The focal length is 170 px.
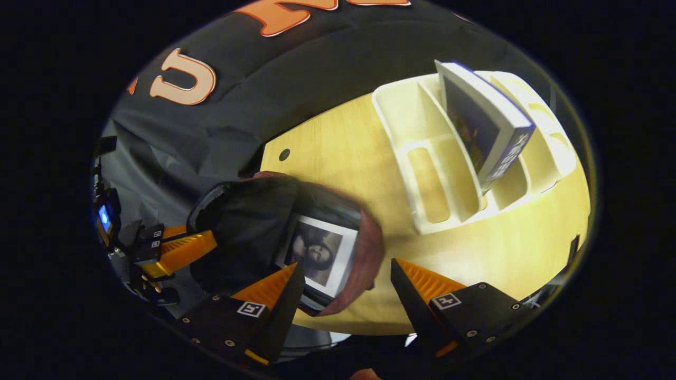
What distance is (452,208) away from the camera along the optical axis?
0.879 feet

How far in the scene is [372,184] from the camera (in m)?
0.377

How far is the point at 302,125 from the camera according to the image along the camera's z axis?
1.944 ft

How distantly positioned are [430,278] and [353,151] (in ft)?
1.295

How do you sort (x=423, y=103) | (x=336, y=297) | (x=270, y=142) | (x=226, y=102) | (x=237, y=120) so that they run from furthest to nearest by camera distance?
(x=270, y=142) > (x=237, y=120) > (x=226, y=102) > (x=336, y=297) > (x=423, y=103)

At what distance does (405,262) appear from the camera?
124 millimetres

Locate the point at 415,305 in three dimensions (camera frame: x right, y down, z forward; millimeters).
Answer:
(46, 76, 73)

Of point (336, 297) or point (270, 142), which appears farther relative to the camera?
point (270, 142)

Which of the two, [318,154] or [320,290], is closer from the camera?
[320,290]

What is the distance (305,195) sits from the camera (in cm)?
36.6

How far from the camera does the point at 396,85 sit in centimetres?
19.9

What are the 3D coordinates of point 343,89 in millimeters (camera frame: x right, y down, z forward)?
(14, -377, 445)

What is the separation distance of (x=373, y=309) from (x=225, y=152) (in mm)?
760

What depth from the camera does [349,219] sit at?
341 mm

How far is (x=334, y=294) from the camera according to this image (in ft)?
0.990

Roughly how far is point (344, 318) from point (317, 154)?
510 millimetres

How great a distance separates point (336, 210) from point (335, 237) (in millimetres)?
63

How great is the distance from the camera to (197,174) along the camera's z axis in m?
0.452

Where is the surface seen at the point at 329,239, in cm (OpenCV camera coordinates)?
(-2.1, 10.8, 34.3)

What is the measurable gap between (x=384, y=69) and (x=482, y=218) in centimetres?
50.5

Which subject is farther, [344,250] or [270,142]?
[270,142]

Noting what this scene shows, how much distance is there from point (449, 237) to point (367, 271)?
0.172 meters

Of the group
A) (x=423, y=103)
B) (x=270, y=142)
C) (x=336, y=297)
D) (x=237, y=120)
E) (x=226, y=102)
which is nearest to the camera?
(x=423, y=103)
